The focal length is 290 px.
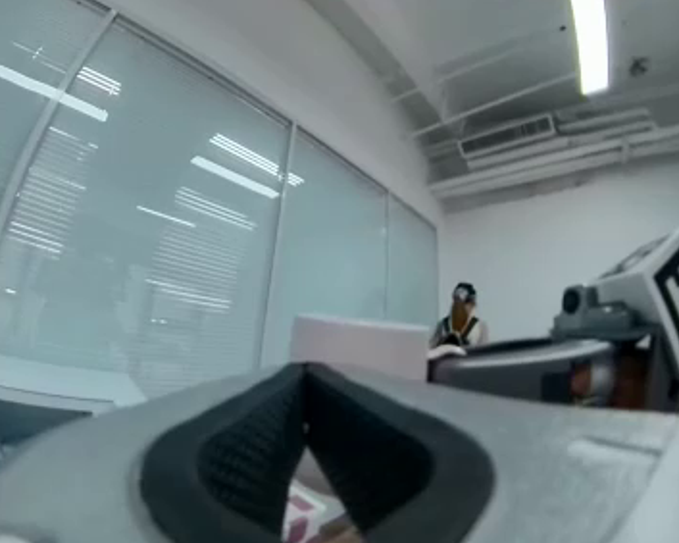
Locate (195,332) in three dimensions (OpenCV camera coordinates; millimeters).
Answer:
(-619, 283, 1175)

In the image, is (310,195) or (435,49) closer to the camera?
(310,195)

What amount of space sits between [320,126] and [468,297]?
1.86 meters

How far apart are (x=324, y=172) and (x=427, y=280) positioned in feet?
5.85

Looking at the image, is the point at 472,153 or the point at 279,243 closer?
the point at 279,243

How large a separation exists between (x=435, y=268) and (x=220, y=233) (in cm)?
262.6

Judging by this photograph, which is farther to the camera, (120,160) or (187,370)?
(187,370)

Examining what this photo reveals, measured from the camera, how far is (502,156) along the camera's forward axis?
8.876 feet

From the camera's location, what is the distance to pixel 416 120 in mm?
3094

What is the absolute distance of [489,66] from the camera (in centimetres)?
225.6

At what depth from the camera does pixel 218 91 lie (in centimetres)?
126.7

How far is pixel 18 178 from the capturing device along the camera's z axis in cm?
59.5

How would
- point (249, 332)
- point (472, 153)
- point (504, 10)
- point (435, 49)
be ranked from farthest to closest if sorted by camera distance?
1. point (472, 153)
2. point (435, 49)
3. point (504, 10)
4. point (249, 332)

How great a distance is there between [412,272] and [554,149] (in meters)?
1.87

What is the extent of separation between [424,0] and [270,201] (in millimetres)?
2103

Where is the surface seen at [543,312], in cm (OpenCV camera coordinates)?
(211.3, 47.7, 282.8)

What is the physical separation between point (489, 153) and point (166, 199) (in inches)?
117.30

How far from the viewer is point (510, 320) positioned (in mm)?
2982

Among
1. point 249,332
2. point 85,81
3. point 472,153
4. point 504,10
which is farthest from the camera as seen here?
point 472,153

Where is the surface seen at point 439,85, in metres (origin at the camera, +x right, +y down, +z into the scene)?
(1.070, -1.806, 2.530)

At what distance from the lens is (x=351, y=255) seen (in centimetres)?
209.5

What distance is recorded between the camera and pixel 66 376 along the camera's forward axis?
699mm

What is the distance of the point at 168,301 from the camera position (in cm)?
107.9
